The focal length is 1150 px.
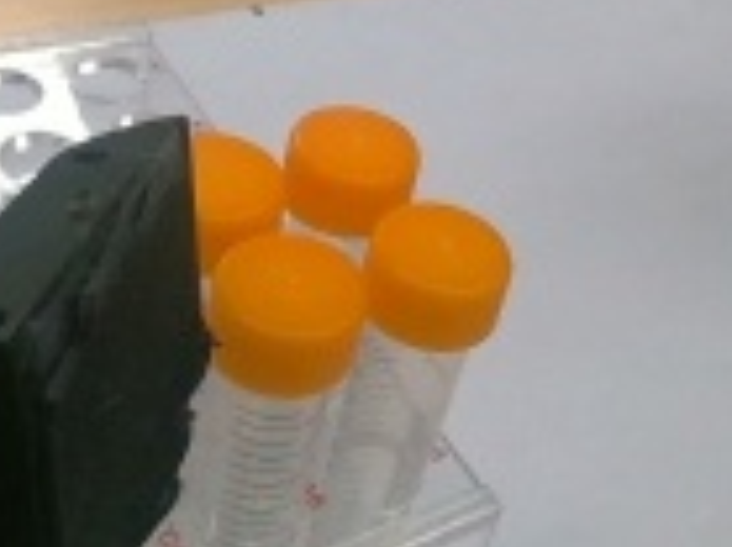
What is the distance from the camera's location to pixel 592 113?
424 mm

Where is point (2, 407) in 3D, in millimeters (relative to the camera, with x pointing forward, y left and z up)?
(70, 21, -8)

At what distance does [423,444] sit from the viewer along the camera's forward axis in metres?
0.19

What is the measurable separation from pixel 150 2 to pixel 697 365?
0.27 metres

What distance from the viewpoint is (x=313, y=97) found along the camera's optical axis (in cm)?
39.9

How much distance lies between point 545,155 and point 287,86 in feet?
0.31

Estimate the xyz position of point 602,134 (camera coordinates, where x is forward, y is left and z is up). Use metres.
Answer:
(0.414, -0.088, 0.052)

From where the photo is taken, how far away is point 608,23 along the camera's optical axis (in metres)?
0.48

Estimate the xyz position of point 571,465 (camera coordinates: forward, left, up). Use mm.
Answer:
(297, -54, -49)

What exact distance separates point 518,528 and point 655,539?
0.04 metres

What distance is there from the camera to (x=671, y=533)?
0.29 meters

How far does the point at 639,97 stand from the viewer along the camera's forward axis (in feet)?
1.44

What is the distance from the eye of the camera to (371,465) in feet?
0.63

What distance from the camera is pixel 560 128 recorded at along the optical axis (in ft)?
1.35

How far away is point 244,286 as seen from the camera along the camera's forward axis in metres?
0.15
